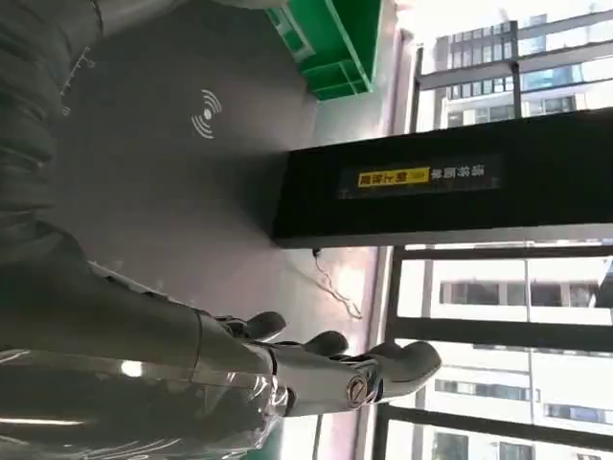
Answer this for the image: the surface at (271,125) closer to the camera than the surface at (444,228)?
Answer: nope
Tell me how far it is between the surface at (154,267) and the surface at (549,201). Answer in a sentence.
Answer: The distance from the surface at (154,267) to the surface at (549,201) is 41.1 cm.
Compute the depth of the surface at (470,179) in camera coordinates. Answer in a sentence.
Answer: From the lens, the surface at (470,179) is about 48.2 cm away.
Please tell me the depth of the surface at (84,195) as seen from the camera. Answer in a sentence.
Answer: The surface at (84,195) appears at a camera distance of 33.0 cm.
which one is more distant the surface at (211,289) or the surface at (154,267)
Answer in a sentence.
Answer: Between the surface at (211,289) and the surface at (154,267), the more distant from the lens is the surface at (211,289).
